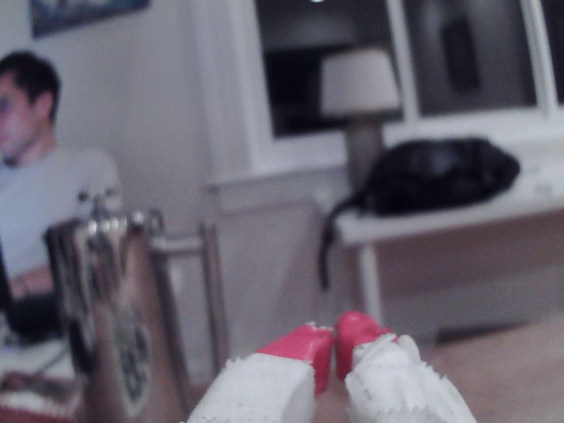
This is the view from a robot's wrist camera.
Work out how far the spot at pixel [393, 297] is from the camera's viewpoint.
149.4 cm from the camera.
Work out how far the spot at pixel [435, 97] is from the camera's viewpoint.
153.4 cm from the camera.
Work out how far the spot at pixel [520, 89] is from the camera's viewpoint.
152.4 cm from the camera.
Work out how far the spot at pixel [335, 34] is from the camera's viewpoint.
149.8 cm from the camera.
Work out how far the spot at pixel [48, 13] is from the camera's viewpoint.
145.9 cm from the camera.
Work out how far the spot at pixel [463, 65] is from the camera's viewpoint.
151.5 cm from the camera.
